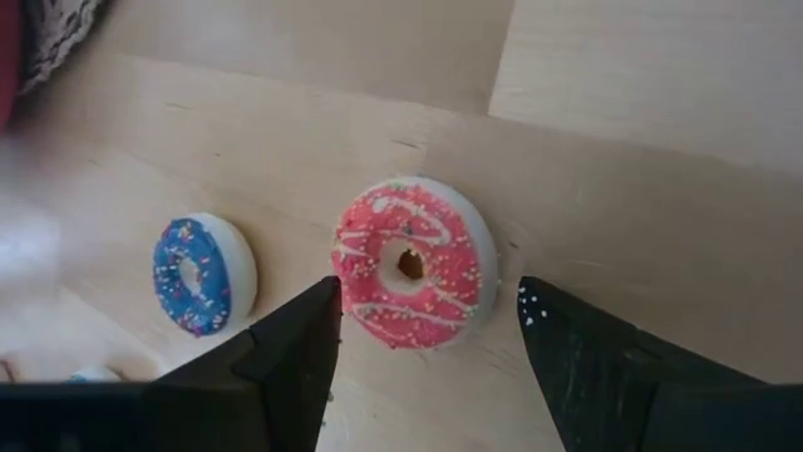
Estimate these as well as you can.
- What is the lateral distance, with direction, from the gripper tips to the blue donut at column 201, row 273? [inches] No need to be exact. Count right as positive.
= -3
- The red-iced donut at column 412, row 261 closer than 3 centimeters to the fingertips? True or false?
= True.
